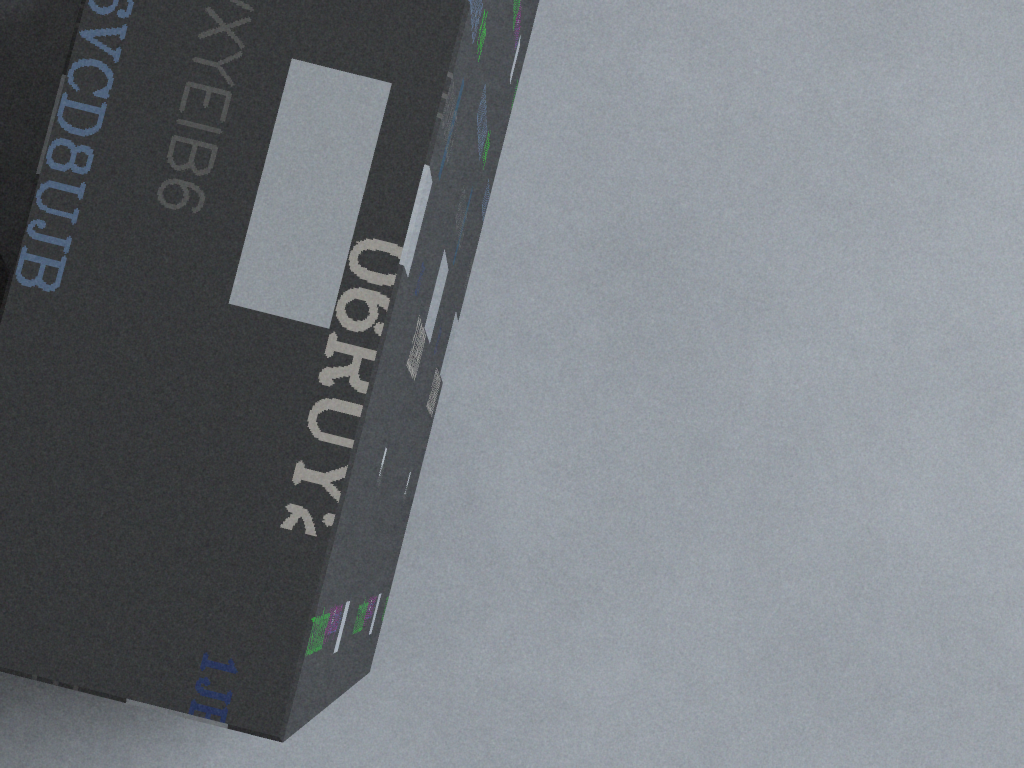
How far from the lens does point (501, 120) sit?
696 millimetres

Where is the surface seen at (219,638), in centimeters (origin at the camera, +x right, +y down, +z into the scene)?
(-4.7, 4.1, 44.6)

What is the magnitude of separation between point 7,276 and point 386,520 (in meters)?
0.17

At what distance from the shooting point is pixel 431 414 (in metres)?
0.72

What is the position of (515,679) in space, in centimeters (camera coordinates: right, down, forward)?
(0.1, 7.8, 73.8)

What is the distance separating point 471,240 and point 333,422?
25.2 centimetres

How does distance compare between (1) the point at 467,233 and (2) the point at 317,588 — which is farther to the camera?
(1) the point at 467,233

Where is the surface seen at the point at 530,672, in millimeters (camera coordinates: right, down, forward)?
(5, 76, 738)

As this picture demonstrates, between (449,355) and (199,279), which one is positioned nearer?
(199,279)

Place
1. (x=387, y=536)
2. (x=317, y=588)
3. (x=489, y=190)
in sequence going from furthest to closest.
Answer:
(x=489, y=190)
(x=387, y=536)
(x=317, y=588)

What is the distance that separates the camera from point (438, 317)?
620mm

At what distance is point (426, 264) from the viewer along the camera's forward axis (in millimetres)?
516

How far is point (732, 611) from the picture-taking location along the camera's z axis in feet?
2.42

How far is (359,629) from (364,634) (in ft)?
0.10

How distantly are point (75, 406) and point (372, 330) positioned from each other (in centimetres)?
4.9

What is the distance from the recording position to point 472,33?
0.48 metres

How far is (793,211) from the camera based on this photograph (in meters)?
0.75

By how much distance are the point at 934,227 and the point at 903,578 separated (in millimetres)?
94

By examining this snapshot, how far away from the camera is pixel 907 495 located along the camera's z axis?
2.432 feet

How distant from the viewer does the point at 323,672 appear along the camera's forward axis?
1.683ft

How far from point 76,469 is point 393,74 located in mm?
82

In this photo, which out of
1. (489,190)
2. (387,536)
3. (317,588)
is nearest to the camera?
(317,588)
